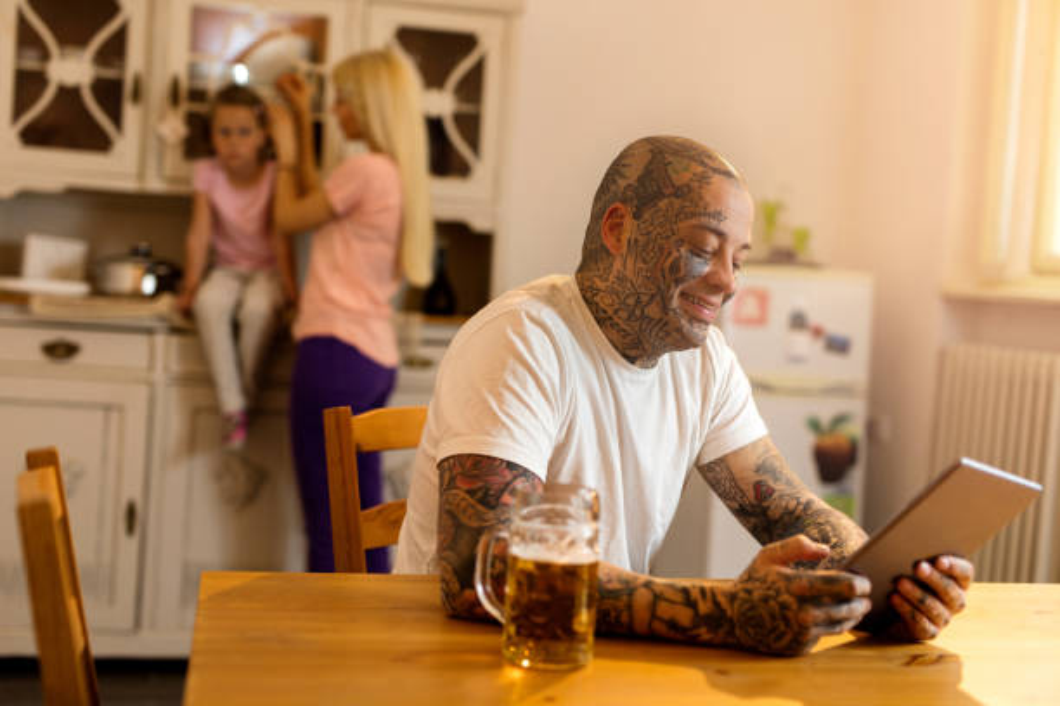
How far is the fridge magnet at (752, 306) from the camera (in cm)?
303.7
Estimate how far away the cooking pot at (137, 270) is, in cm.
287.1
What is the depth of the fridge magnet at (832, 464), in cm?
308.2
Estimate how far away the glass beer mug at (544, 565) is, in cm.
87.4
